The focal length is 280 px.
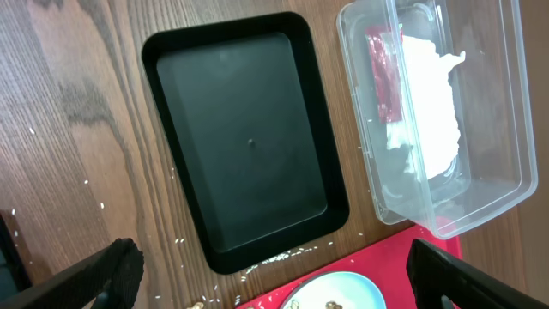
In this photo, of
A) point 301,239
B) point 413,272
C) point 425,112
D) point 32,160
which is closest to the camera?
point 413,272

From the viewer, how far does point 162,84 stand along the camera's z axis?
31.5 centimetres

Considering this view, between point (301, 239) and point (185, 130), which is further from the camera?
point (301, 239)

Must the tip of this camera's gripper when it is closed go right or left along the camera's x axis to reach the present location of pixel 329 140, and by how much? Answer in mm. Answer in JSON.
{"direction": "right", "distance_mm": 71}

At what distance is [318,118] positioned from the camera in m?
0.363

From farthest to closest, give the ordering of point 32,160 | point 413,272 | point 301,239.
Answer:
1. point 301,239
2. point 32,160
3. point 413,272

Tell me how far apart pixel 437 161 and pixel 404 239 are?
13.1 centimetres

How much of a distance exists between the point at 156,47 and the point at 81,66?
81 mm

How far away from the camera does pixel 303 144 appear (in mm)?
373

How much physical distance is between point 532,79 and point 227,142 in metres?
0.563

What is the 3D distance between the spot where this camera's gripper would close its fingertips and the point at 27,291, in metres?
0.064

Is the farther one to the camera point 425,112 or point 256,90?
point 425,112

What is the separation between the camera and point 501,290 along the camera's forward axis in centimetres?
6.0

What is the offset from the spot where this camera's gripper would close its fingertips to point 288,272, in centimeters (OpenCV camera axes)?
(2.0, 12.8, 28.8)

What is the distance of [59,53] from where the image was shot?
28.4 cm

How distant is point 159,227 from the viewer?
12.89 inches

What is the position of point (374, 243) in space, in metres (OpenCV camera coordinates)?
(0.152, 0.135, 0.424)

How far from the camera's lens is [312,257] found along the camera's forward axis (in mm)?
393

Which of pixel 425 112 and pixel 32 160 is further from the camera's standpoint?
pixel 425 112

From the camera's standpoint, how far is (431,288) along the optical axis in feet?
0.269

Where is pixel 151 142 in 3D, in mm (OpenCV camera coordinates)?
(-141, -15, 318)

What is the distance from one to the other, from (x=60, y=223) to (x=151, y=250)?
0.322 ft

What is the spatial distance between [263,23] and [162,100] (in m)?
0.149

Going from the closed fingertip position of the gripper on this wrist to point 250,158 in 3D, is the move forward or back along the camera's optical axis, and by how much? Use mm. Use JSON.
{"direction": "forward", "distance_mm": 257}

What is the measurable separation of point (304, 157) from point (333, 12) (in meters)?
0.200

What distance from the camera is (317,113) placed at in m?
0.361

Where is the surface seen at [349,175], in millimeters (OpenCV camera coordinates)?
(107, 29, 401)
